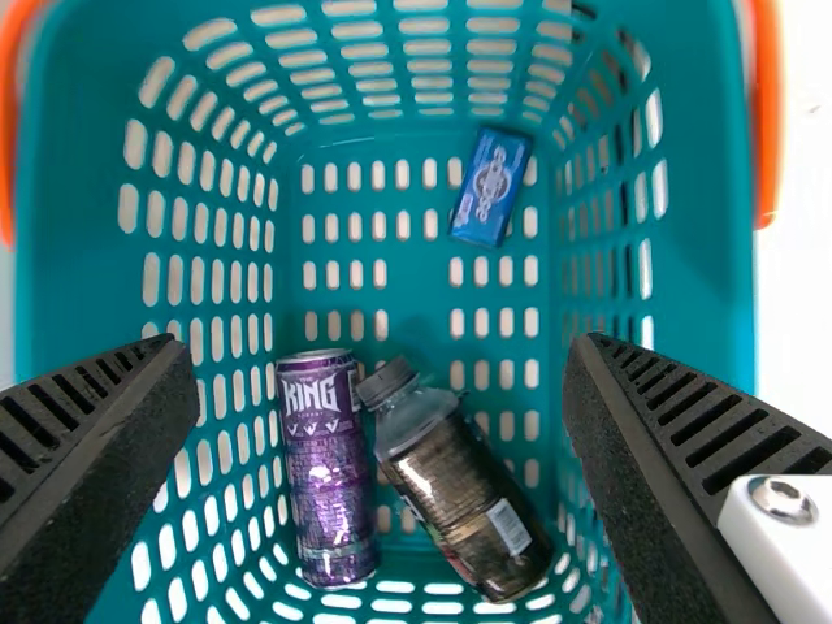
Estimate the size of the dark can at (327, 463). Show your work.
Real size: about 15.3 cm
Edge pixels: (314, 351), (343, 586)
Size in pixels = sqrt((343 - 314)^2 + (586 - 351)^2) = 237 px
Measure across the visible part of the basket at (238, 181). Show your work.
Real size: about 25.4 cm
Edge pixels: (17, 312), (752, 312)
Size in pixels = 752 - 17 = 735 px
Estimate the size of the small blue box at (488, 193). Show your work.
Real size: about 8.0 cm
Edge pixels: (473, 242), (508, 132)
Size in pixels = sqrt((508 - 473)^2 + (242 - 132)^2) = 115 px
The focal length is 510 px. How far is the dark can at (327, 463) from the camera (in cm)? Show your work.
Distance from the camera = focal length * real size / size in pixels = 510 * 15.3 / 237 = 32.9 cm
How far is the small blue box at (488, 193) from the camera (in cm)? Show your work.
Distance from the camera = focal length * real size / size in pixels = 510 * 8.0 / 115 = 35.5 cm
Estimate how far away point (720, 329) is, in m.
0.169
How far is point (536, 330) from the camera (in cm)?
36.9
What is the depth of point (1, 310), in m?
0.263
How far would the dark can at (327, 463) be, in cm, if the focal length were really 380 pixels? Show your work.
Distance from the camera = focal length * real size / size in pixels = 380 * 15.3 / 237 = 24.5 cm
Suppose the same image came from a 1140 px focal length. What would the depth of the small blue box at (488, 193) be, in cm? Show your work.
Distance from the camera = focal length * real size / size in pixels = 1140 * 8.0 / 115 = 79.3 cm
